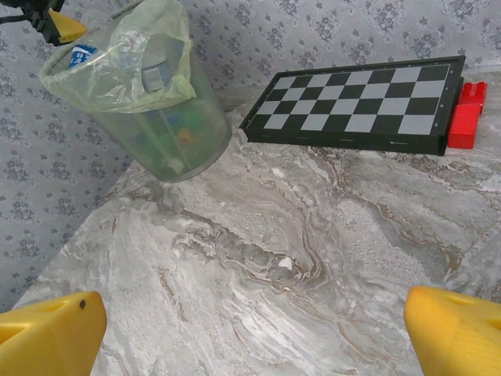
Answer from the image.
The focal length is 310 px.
If a report wrongly lists one of the red block at x=463, y=127 or the checkerboard at x=395, y=102 as the larger, which one does it list?
=> The red block.
Which would need the smaller protective sleeve, the checkerboard at x=395, y=102 or the red block at x=463, y=127?
=> The red block.
